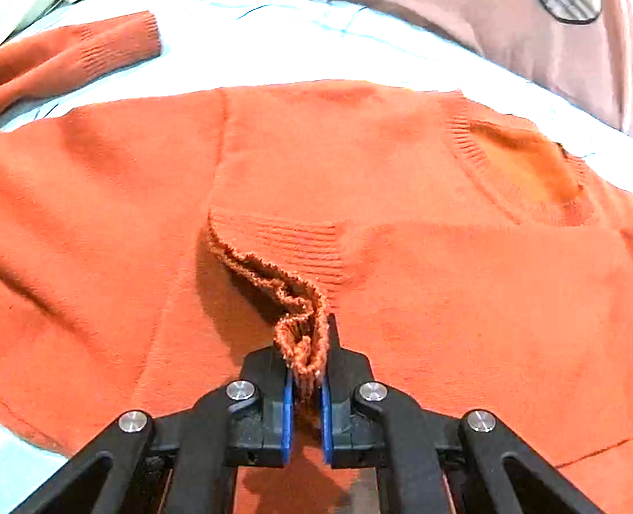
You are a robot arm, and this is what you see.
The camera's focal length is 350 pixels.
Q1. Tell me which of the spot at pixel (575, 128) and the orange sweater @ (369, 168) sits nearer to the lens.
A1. the orange sweater @ (369, 168)

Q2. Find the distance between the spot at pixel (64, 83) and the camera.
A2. approx. 16.2 cm

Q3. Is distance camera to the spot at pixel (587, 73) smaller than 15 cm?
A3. no

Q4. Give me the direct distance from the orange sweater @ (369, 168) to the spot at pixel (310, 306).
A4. approx. 10.5 cm

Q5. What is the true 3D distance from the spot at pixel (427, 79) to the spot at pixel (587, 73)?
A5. approx. 26.3 cm

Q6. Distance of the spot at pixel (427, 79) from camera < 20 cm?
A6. no

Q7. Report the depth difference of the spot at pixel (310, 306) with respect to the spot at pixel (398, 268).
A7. approx. -4.6 cm

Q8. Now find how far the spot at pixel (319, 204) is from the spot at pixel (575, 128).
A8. approx. 35.9 cm

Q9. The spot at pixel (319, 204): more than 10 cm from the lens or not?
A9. yes

